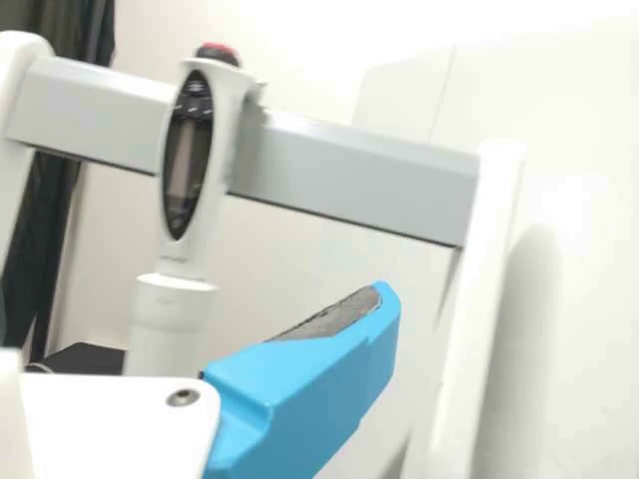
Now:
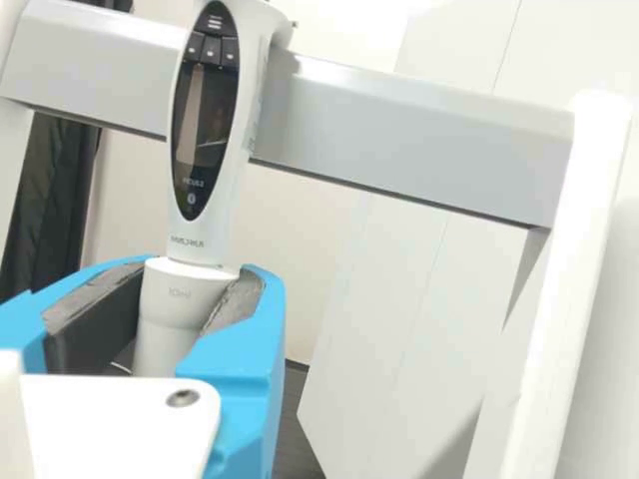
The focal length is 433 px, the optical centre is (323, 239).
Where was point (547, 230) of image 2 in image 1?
[461, 247]
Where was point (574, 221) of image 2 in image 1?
[482, 240]
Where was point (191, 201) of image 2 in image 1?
[175, 226]
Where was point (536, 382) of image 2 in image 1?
[455, 371]
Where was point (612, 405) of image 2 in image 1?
[528, 396]
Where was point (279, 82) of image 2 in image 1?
[247, 129]
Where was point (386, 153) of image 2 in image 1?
[335, 186]
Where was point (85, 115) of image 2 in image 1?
[82, 154]
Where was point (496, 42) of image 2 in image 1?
[435, 94]
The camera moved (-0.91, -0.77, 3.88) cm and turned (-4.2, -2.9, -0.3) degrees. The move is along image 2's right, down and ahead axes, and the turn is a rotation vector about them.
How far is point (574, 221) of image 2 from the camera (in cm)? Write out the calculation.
Match in image 1: (482, 240)
Lens distortion: small
With the camera's turn undone = (482, 240) rotated by (4.2, 2.9, 0.3) degrees = (508, 209)
Parallax in x = 508 - 574 = -66 px
Pixels from centre = 508 - 323 = 185 px
Depth = (focal length * move right - pixels from centre * move ahead) / parallax = (433 * (-0.91) - 185 * 3.88) / (-66) = (-394.03 - 717.8) / (-66) = -1111.83 / (-66) = 16.8 cm
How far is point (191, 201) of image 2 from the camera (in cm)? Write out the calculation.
Match in image 1: (175, 226)
Lens distortion: small
With the camera's turn undone = (175, 226) rotated by (4.2, 2.9, 0.3) degrees = (199, 194)
Parallax in x = 199 - 191 = 8 px, too small to triangulate
Depth by eye ~ 11.7 cm
